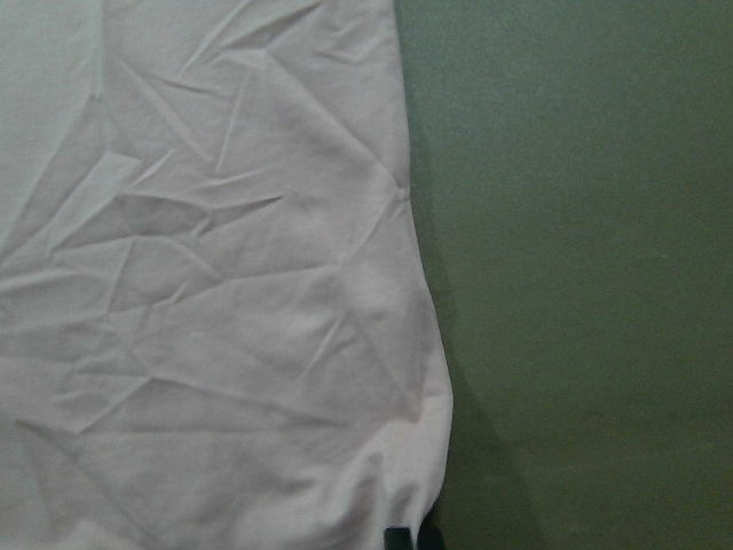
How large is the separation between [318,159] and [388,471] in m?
0.108

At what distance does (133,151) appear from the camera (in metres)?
0.196

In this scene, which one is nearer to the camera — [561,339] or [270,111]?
[561,339]

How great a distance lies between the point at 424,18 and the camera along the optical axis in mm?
192

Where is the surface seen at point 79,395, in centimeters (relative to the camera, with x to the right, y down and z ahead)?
(-10.1, 4.3, 18.5)

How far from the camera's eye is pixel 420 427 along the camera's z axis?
170 millimetres

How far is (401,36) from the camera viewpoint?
7.56 inches

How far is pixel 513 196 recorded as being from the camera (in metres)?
0.180

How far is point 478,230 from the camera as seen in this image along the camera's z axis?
0.589 feet

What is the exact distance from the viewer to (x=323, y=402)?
177 millimetres

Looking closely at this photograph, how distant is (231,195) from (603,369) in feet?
0.455

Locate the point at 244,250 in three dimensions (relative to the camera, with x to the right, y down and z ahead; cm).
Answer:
(-4.4, -0.8, 18.7)

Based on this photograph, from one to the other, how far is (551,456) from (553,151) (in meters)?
0.100

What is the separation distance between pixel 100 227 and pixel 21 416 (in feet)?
0.236

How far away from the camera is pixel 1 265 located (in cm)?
19.5

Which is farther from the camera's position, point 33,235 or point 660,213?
point 33,235

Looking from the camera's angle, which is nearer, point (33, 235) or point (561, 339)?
point (561, 339)

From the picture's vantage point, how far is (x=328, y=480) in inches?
6.80

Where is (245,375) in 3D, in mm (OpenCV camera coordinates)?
(-42, 35, 181)

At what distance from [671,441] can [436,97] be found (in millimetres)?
136

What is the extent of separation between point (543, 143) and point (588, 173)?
18 mm
